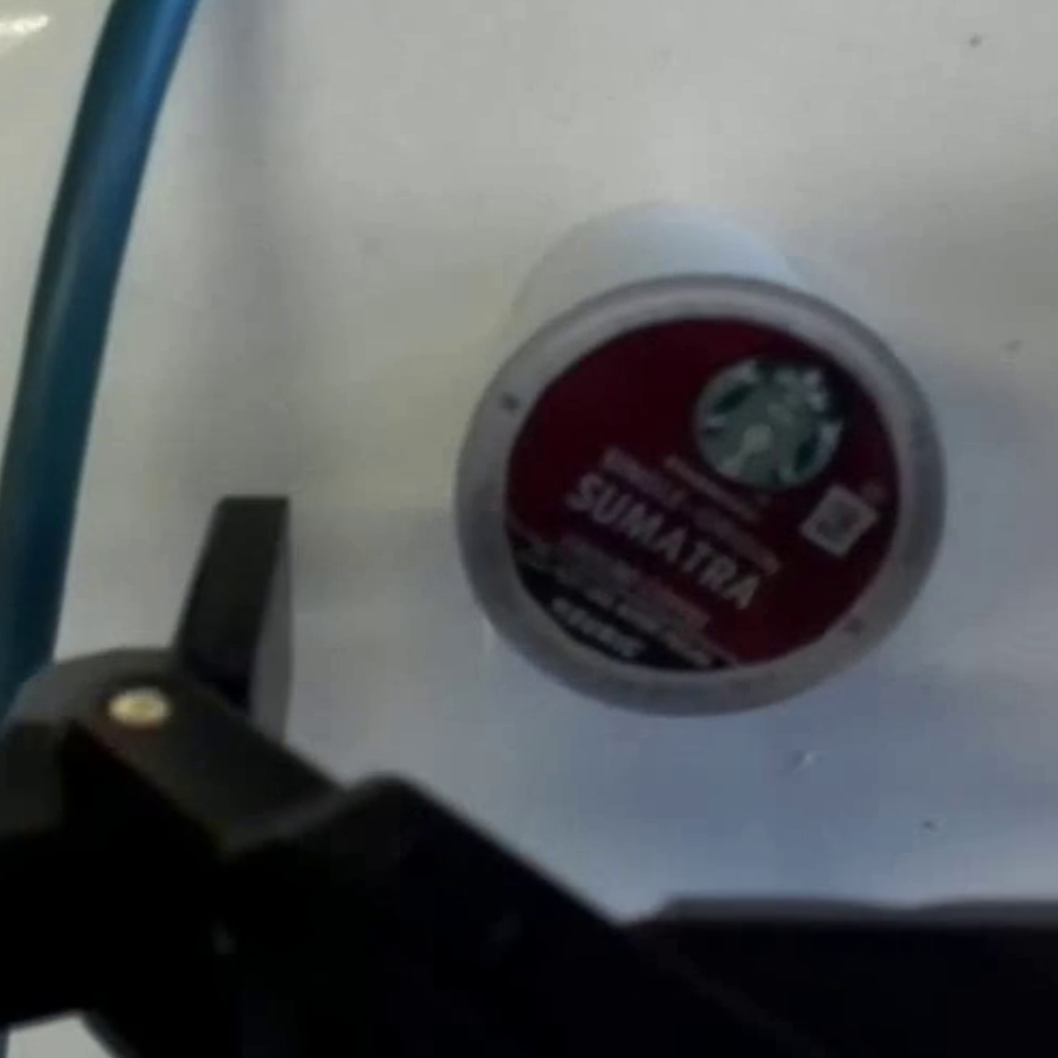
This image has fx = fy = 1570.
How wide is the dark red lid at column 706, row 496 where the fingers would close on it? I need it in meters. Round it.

0.05 metres

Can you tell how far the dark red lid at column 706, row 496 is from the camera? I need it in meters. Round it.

0.16 metres

